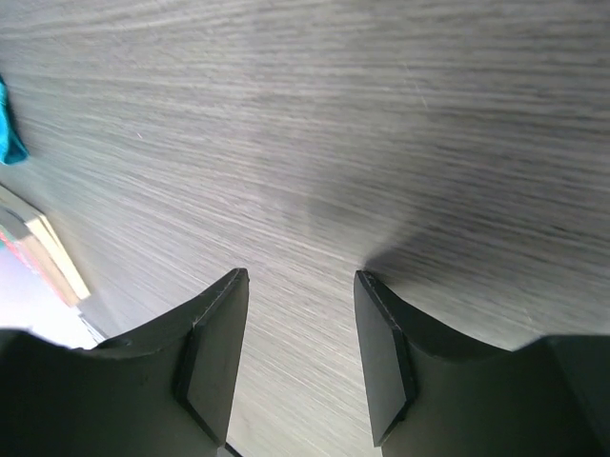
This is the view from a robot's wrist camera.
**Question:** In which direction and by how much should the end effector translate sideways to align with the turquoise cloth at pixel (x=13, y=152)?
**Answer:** left by 28.5 centimetres

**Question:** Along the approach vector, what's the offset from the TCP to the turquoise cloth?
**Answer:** 20.5 centimetres

